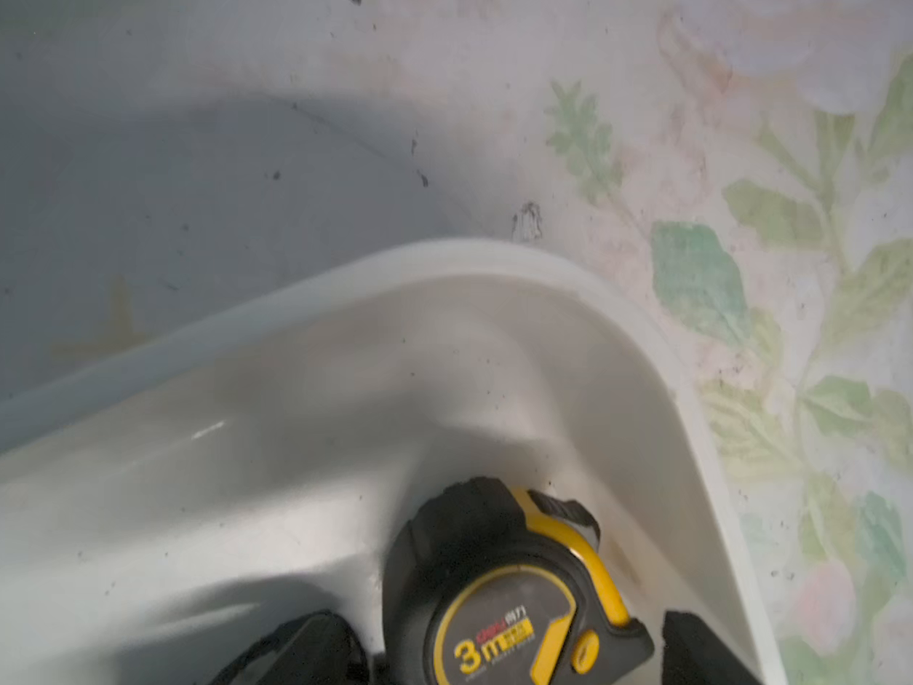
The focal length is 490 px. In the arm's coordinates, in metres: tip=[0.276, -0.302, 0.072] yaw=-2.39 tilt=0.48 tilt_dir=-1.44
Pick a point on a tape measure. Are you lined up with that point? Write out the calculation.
Tape measure: pixel (510, 631)
Spot straight below the gripper: (474, 565)
Error right in the image ~ 0.008 m
Error up in the image ~ -0.016 m
Image right, in the arm's axes = (cos(yaw), sin(yaw)) = (cos(-2.39), sin(-2.39)) = (-0.731, -0.683)
Image up, in the arm's axes = (-sin(yaw), cos(yaw)) = (0.683, -0.731)
Move = error right * image right + error up * image up = 0.008 * (-0.731, -0.683) + (-0.016) * (0.683, -0.731) = (-0.017, 0.006) m
New position = tip + move = (0.276, -0.302) + (-0.017, 0.006) = (0.259, -0.296) m
Distance to move = sqrt((-0.017)**2 + 0.006**2) = 0.018 m
Lined up (within 0.02 m)? 0.018 < 0.02, so yes
